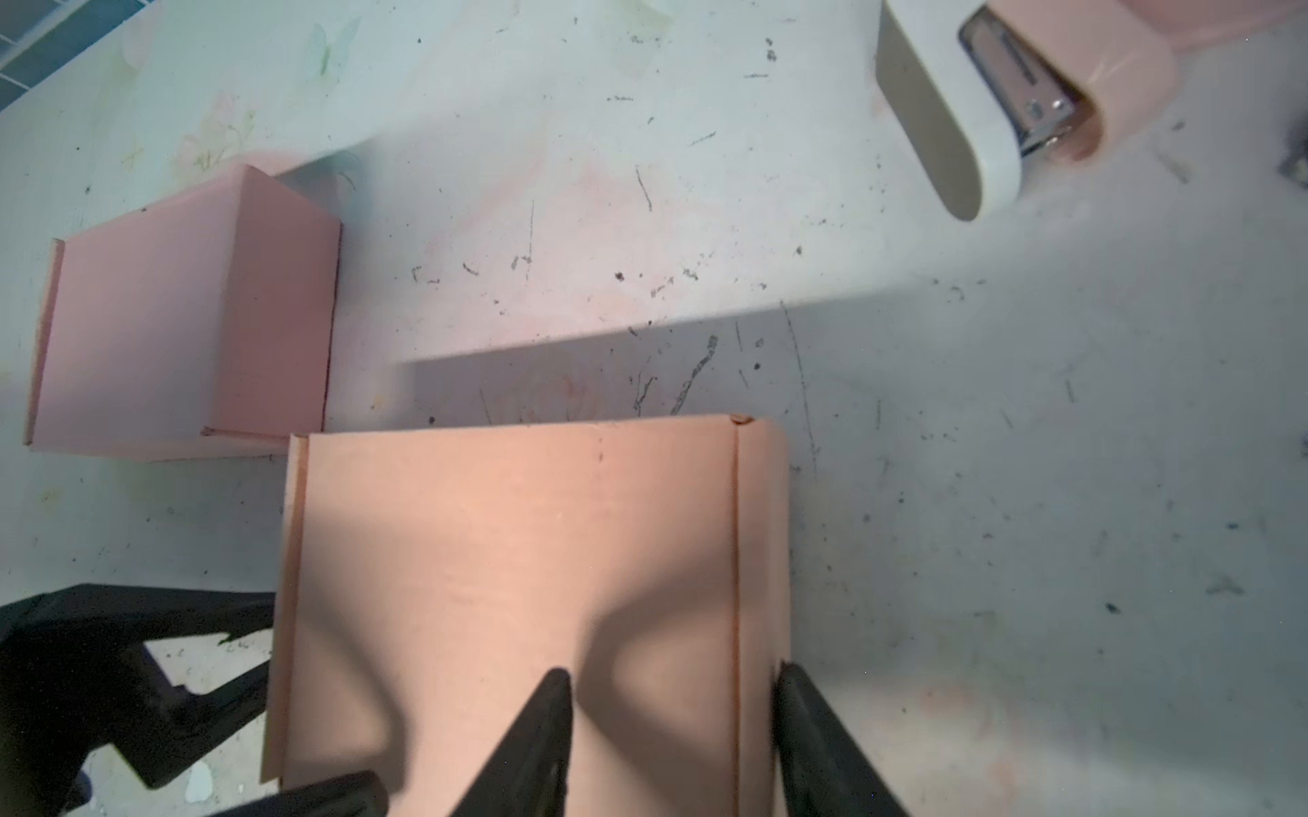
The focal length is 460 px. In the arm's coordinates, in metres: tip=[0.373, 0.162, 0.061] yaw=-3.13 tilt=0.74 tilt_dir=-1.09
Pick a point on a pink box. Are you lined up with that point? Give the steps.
Pink box: at (184, 330)
Going straight down, the gripper lands at: (660, 691)
Offset right in the picture ≈ -0.206 m
Offset up in the picture ≈ 0.103 m
Picture right, in the arm's axes = (cos(yaw), sin(yaw)) = (cos(-3.13), sin(-3.13)) = (-1.000, -0.012)
Picture up, in the arm's axes = (-sin(yaw), cos(yaw)) = (0.012, -1.000)
Move = offset right · picture right + offset up · picture up = -0.206 · (-1.000, -0.012) + 0.103 · (0.012, -1.000) = (0.207, -0.101) m
New position = tip + move = (0.373, 0.162) + (0.207, -0.101) = (0.580, 0.061) m
Length of the move = √(0.207² + (-0.101)²) = 0.230 m
Lined up (within 0.02 m)? 0.230 ≥ 0.02, so no
